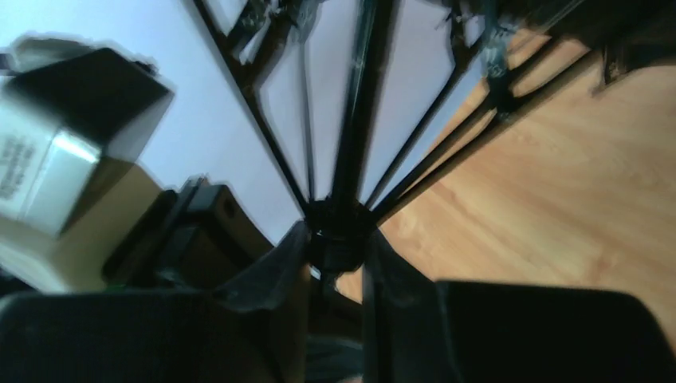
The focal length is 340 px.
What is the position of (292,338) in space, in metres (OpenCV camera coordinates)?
(-0.011, 0.040, 0.092)

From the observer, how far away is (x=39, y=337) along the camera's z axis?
0.032m

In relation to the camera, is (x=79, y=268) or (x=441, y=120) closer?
(x=79, y=268)

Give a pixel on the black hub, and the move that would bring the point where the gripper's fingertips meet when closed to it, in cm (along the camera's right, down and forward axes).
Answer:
[339, 227], offset (0.8, -0.4, -2.8)

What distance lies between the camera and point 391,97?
0.590 meters

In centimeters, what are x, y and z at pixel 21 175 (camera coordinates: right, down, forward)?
(-8.5, -0.4, 9.2)

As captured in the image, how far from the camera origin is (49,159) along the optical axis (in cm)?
8.9

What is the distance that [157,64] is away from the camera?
1.533 feet

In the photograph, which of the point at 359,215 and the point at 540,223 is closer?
the point at 359,215

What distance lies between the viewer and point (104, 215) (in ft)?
0.406

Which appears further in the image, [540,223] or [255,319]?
[540,223]

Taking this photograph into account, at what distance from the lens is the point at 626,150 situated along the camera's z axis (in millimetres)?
354

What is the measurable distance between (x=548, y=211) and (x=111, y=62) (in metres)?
0.430

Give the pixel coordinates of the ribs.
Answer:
(435,153)

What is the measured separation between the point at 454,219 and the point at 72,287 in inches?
17.92

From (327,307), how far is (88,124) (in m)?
0.113

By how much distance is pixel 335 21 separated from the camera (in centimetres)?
51.2

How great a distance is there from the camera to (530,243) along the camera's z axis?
39.0 cm

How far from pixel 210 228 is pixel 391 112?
516 millimetres
